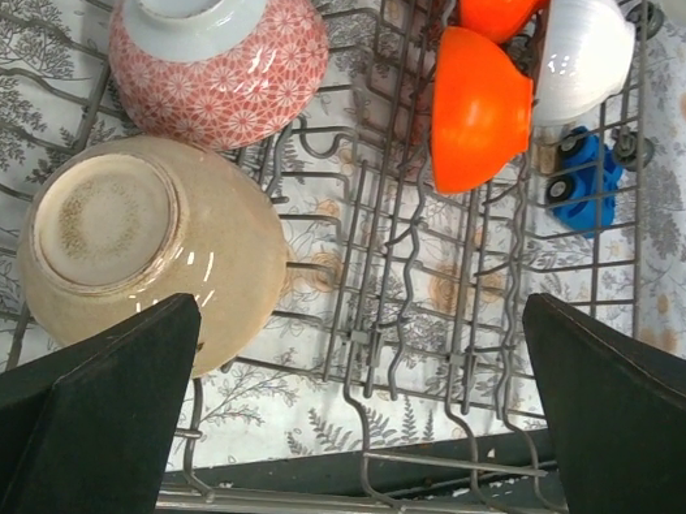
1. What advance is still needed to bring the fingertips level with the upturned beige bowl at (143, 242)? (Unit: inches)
That'd be 2.0 inches.
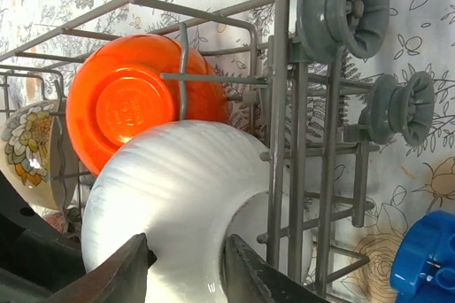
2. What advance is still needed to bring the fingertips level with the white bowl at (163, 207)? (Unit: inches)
That'd be 0.6 inches.
